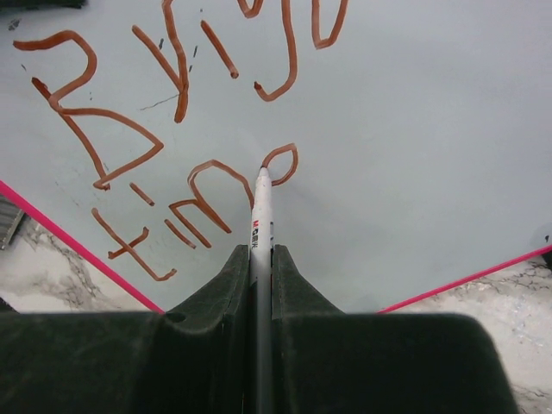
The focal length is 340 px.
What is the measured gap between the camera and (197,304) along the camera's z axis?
0.274ft

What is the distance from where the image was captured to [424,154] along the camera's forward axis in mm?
189

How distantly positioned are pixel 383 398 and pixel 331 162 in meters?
0.160

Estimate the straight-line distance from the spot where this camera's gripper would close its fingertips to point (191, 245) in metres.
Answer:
0.071

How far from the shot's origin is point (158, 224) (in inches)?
7.47

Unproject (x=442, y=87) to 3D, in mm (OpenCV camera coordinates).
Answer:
(82, -61, 168)

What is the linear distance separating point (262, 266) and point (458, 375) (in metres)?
0.087

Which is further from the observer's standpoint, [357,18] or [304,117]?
[304,117]

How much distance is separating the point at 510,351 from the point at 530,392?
0.031 meters

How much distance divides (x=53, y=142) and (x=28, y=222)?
13.51 inches

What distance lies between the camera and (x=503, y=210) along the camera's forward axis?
0.744 feet

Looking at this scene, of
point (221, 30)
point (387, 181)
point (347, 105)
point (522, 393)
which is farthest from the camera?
point (522, 393)

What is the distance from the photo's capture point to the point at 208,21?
0.443 ft

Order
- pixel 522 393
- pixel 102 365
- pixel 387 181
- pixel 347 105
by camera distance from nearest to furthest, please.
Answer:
1. pixel 102 365
2. pixel 347 105
3. pixel 387 181
4. pixel 522 393

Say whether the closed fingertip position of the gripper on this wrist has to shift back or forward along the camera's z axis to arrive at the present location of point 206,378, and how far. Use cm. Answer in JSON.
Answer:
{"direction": "back", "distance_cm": 11.3}

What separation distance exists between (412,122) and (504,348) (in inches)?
8.26

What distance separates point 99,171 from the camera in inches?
6.51

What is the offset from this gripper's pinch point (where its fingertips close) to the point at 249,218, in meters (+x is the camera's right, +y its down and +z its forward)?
(-0.011, -0.014, 0.048)

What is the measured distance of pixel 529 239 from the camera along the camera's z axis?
24.8cm

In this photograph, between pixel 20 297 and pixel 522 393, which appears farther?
pixel 20 297

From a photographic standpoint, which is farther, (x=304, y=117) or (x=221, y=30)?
(x=304, y=117)

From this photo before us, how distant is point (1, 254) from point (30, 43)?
1.328 ft

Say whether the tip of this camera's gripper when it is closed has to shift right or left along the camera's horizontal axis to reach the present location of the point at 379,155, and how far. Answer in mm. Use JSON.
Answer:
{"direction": "right", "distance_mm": 61}

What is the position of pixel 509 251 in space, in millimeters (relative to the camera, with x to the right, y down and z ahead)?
(174, 32, 253)

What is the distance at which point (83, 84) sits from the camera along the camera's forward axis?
14.1 cm

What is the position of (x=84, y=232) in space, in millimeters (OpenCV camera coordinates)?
(-107, 13, 185)

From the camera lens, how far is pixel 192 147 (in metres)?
0.165
